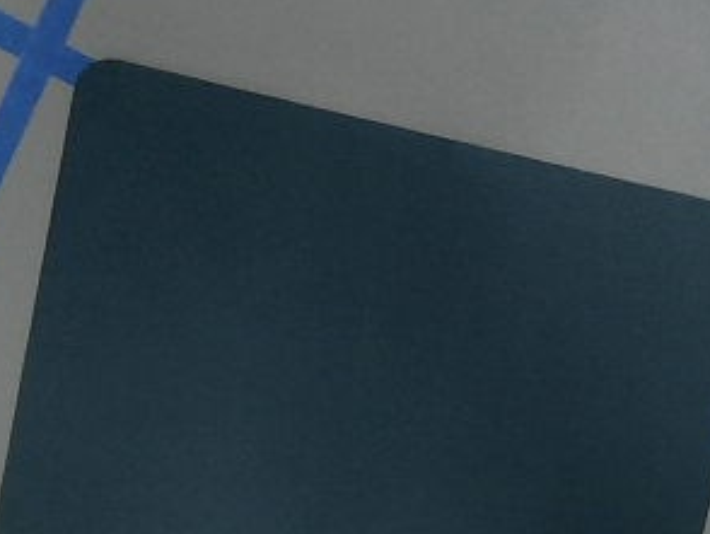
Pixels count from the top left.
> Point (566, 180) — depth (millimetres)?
322
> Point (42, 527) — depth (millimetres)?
357
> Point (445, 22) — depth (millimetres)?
326
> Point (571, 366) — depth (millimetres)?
325
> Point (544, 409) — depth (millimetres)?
327
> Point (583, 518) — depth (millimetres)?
327
